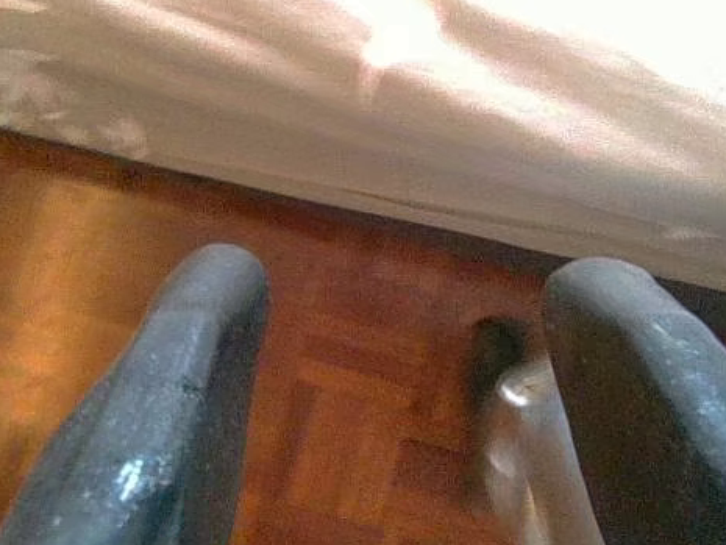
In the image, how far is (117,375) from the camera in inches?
2.60

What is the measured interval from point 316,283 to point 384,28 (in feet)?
1.496

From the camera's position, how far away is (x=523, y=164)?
295 mm

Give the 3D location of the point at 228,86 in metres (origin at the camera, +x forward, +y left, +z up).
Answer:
(0.306, 0.067, 0.092)

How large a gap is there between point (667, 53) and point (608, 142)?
4.2 cm

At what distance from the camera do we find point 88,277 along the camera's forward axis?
0.743 metres

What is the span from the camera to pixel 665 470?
0.067 m

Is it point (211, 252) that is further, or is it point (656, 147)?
point (656, 147)

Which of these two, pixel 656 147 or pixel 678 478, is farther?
pixel 656 147

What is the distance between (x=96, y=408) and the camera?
63mm

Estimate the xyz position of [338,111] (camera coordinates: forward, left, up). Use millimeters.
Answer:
(298, 12, 77)

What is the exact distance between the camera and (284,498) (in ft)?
2.311

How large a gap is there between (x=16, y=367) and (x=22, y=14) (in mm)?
583

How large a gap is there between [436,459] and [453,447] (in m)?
0.023

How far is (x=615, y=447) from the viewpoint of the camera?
0.080 m

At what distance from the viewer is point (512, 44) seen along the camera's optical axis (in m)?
0.256

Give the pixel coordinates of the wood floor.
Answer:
[2,328]
